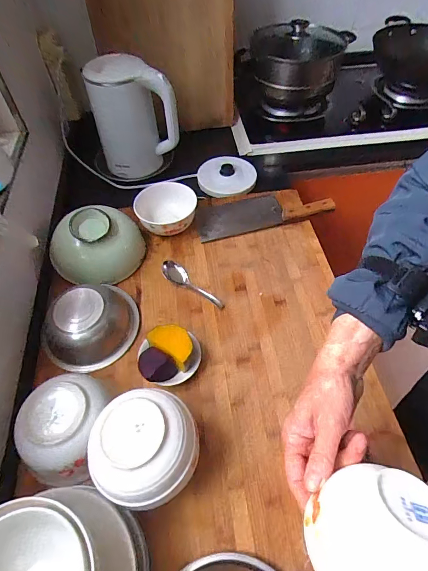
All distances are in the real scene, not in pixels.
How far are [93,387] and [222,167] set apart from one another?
604mm

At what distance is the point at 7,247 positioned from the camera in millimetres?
461

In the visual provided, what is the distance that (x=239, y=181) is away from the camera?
820mm

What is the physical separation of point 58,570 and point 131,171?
0.786 metres

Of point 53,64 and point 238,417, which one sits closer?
point 238,417

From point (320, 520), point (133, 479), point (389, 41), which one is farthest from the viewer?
point (389, 41)

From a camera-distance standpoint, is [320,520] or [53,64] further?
[53,64]

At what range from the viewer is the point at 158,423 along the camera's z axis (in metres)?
0.380

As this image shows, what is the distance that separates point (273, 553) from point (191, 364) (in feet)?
0.829

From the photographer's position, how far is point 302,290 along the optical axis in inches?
24.76

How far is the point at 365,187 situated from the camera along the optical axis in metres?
1.001

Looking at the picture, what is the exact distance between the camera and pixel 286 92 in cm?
94.7

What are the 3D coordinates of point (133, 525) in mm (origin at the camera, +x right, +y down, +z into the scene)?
(-90, 268, 383)

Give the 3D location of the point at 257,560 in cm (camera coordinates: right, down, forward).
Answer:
(5.1, 31.9, 39.9)

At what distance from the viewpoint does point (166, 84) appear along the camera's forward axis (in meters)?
0.726

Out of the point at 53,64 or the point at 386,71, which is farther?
the point at 386,71

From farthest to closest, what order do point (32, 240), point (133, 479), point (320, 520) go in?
point (32, 240) > point (133, 479) > point (320, 520)

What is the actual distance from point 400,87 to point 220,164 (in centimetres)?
65.3

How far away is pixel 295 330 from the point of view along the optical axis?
0.587 m

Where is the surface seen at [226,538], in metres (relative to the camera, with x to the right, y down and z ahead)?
(0.015, 0.305, 0.414)

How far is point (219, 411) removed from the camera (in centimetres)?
50.5

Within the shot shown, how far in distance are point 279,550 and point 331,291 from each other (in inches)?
12.36

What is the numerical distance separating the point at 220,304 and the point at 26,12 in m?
0.756
